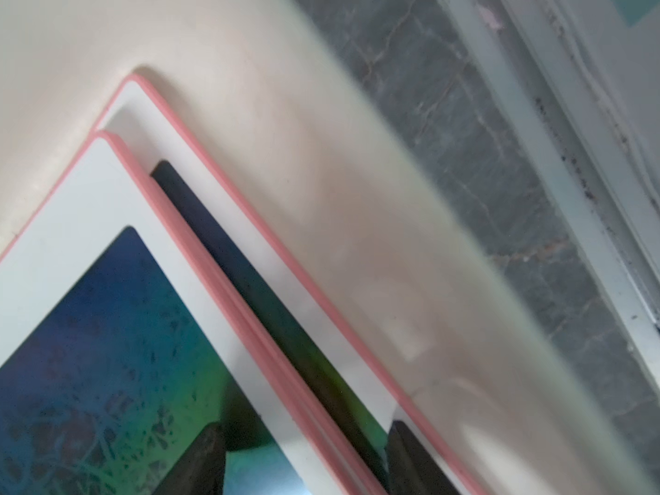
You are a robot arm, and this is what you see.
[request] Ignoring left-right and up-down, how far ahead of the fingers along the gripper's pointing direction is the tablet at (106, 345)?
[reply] 0.020 metres
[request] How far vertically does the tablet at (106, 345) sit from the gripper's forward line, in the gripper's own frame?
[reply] up 0.020 metres
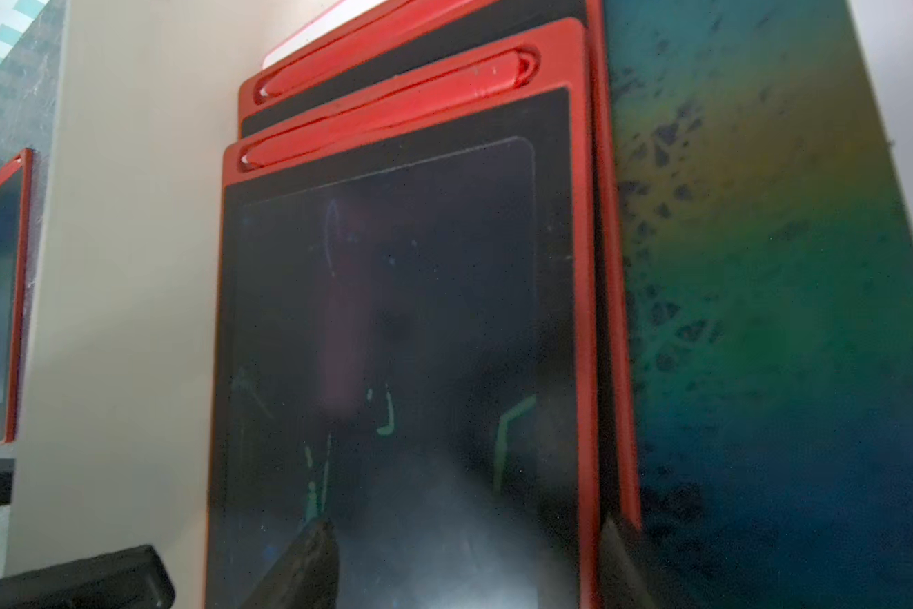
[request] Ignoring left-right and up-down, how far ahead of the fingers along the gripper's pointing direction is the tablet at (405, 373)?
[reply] 0.041 metres
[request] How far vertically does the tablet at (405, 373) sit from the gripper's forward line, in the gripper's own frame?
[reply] up 0.013 metres
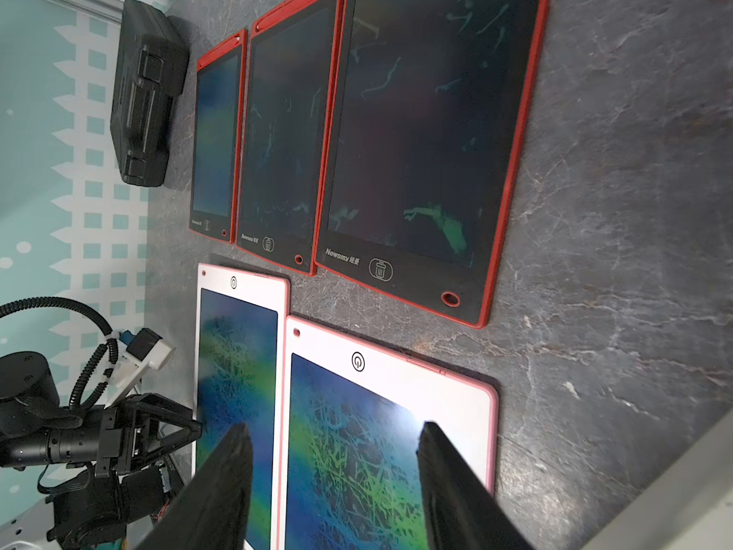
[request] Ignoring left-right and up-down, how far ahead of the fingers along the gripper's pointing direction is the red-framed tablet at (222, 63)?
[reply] 0.415 metres
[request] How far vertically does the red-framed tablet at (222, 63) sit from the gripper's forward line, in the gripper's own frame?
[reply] up 0.093 metres
